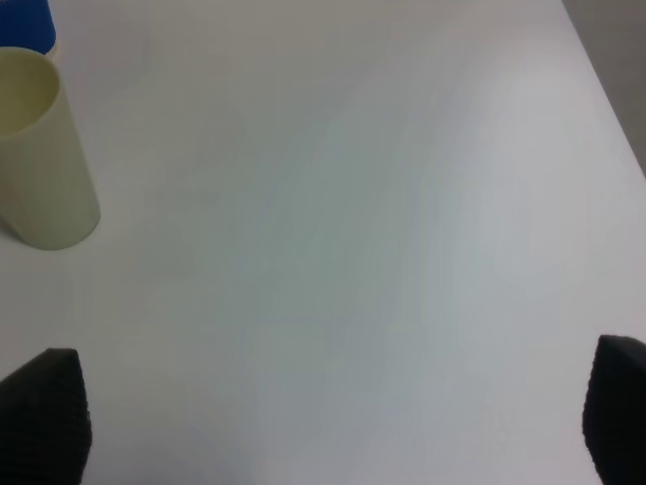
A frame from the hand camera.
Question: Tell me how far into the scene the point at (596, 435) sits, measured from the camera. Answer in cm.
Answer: About 12.1 centimetres

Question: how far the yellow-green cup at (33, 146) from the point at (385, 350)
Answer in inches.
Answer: About 8.4 inches

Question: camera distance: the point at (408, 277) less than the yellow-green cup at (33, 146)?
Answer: No

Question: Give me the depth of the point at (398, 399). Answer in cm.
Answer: About 34.4 centimetres

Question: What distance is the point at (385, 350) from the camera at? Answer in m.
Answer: About 0.362 metres

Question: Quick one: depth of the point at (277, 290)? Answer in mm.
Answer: About 385 millimetres

